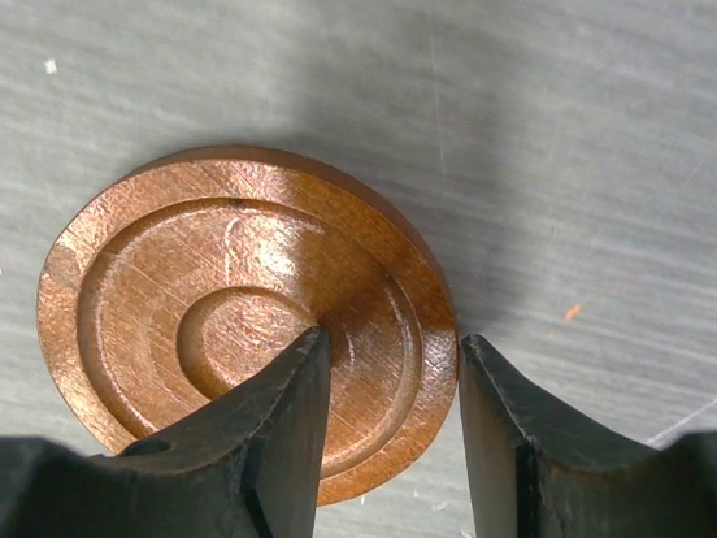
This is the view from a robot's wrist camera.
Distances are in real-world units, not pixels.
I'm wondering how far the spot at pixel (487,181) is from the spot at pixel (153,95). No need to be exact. approx. 8 centimeters
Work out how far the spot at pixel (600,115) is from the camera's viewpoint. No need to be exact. approx. 12 centimeters
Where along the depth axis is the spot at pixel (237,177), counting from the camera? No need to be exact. approx. 13 centimeters
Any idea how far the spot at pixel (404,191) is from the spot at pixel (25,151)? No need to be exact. approx. 9 centimeters
